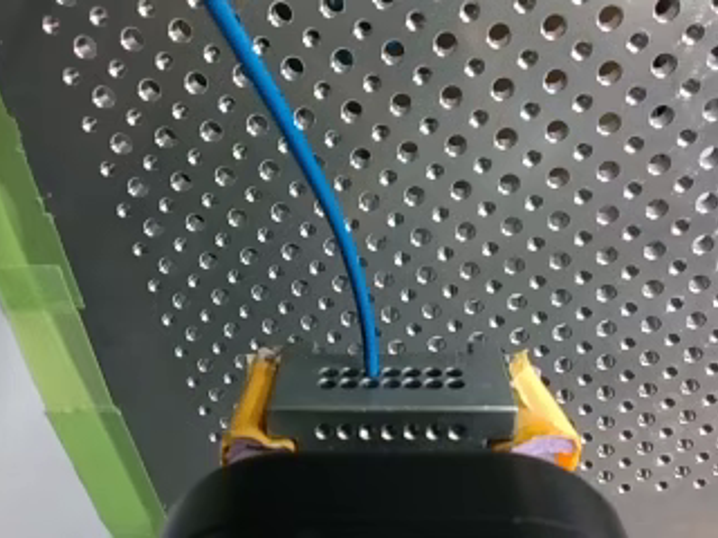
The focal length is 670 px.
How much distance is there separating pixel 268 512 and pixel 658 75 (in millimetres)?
243

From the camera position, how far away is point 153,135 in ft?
0.948

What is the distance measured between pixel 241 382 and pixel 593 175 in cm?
20.2

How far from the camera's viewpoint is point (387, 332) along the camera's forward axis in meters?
0.330

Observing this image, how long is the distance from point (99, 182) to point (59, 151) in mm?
20

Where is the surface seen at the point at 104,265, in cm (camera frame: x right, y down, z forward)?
(-12.1, -0.1, 32.5)

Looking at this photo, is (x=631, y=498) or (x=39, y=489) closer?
(x=631, y=498)

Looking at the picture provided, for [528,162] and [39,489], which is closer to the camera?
[528,162]

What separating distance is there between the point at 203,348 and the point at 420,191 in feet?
0.458

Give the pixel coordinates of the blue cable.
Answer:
(319, 191)

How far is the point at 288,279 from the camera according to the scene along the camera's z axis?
1.047 ft

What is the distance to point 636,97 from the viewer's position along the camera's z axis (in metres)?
0.264

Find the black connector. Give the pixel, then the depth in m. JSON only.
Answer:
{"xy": [393, 397], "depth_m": 0.109}

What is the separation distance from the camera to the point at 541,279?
30.9 centimetres

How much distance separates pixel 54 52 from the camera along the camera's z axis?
0.904 feet

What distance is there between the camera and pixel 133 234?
31.5 centimetres

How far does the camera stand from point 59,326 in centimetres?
34.7

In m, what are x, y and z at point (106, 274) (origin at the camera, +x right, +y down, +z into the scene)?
(-0.121, 0.003, 0.328)

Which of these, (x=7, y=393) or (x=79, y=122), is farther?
(x=7, y=393)
